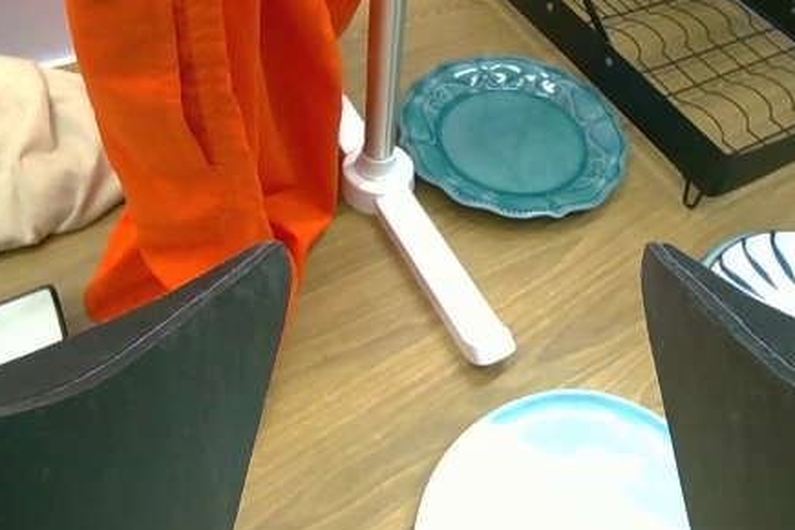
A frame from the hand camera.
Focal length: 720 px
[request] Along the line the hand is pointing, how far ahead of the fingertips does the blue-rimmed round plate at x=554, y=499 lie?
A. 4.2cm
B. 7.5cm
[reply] A
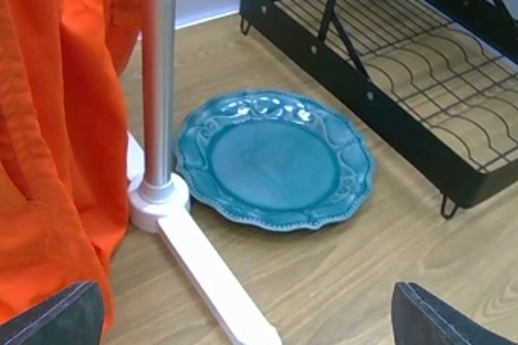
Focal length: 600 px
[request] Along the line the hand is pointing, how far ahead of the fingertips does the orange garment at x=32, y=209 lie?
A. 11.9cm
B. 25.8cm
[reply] A
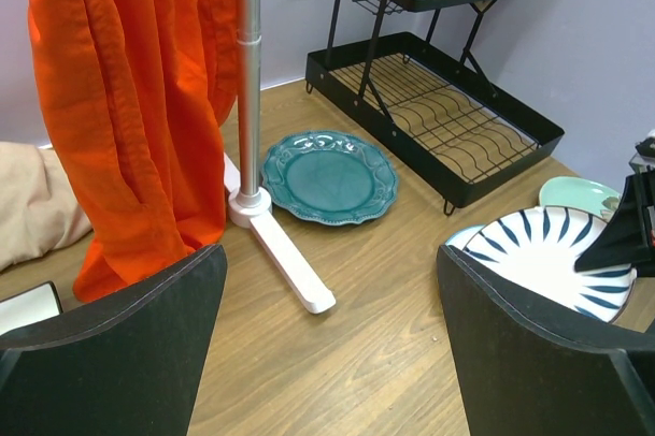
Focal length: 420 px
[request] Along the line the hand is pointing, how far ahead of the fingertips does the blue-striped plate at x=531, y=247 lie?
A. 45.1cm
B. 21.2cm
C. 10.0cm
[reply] B
